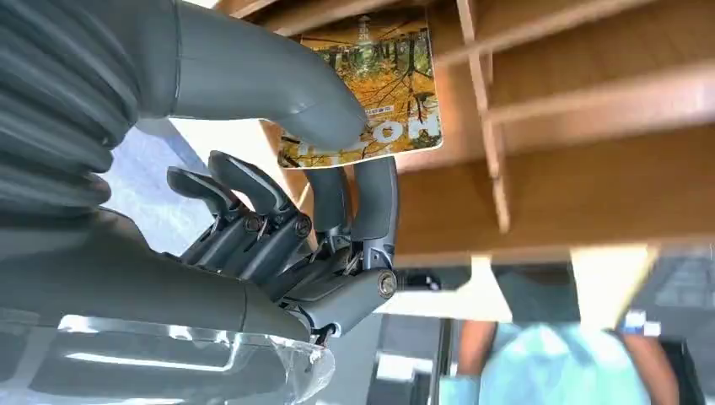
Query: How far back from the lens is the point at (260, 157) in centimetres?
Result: 35.4
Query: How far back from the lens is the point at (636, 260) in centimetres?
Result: 36.2
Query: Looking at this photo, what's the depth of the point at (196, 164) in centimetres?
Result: 181.3
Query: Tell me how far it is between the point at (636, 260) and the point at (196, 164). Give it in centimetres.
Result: 183.1
